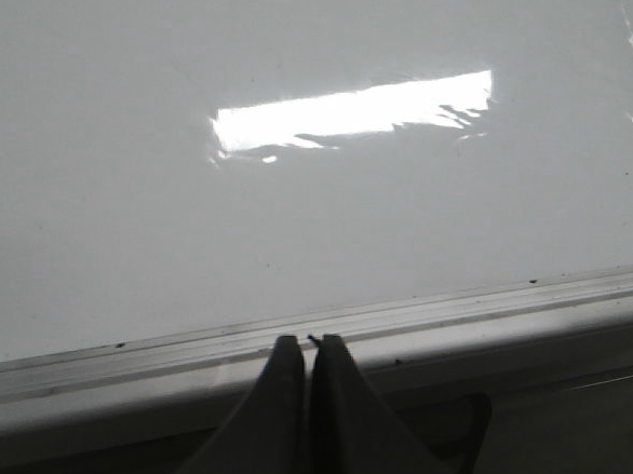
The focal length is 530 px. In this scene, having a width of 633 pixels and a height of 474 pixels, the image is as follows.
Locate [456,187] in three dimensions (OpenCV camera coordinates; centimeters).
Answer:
(5.3, -1.9, 20.1)

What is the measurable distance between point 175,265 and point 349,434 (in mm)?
109

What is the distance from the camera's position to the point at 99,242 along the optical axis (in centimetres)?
17.0

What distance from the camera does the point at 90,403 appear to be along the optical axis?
14.5 cm

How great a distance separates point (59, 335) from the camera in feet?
0.523

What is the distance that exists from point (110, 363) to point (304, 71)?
4.76 inches

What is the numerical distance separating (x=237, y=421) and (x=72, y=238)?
0.377ft

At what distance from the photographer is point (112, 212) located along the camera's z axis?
173 millimetres

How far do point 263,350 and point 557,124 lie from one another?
5.86 inches

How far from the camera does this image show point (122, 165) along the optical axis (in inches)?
6.99

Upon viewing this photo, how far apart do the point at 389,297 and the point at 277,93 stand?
8.4 cm

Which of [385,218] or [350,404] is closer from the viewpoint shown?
[350,404]

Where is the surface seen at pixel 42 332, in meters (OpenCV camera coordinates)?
(-0.081, 0.028, 0.159)

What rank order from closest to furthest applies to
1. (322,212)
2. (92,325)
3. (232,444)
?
(232,444), (92,325), (322,212)

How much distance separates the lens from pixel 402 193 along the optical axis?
7.74 inches

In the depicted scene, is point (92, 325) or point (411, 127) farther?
point (411, 127)

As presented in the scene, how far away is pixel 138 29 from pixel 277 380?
0.486 feet

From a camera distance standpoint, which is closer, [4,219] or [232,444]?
[232,444]

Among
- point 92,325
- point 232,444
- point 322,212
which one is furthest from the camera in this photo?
point 322,212

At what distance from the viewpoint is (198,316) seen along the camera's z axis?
0.553 feet

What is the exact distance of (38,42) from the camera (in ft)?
0.587

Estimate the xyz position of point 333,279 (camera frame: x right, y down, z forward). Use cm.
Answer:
(0.6, 1.4, 18.2)

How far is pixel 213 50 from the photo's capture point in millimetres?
192
